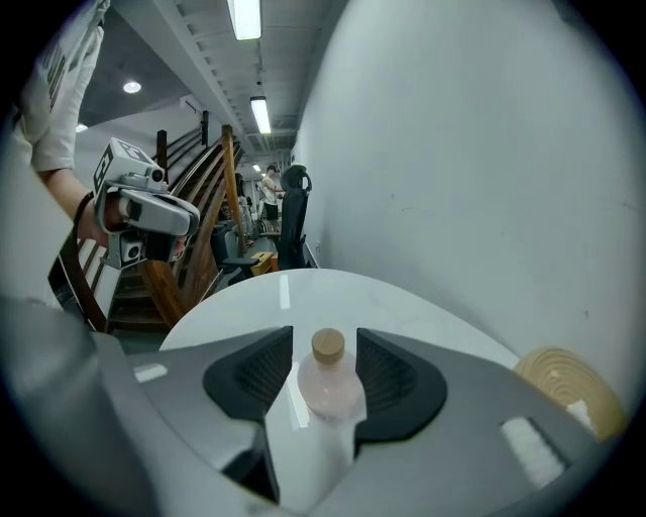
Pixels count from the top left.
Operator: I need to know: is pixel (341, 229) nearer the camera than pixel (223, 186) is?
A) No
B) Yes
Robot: B
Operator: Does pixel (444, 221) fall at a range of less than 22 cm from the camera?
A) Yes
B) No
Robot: B
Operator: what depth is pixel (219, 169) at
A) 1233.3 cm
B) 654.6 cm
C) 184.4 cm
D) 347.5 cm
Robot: C
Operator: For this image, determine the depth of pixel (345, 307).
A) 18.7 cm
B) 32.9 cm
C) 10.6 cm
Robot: B
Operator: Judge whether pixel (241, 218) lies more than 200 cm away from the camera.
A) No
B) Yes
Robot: B
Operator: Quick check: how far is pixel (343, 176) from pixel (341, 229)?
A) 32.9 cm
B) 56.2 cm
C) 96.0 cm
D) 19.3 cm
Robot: A
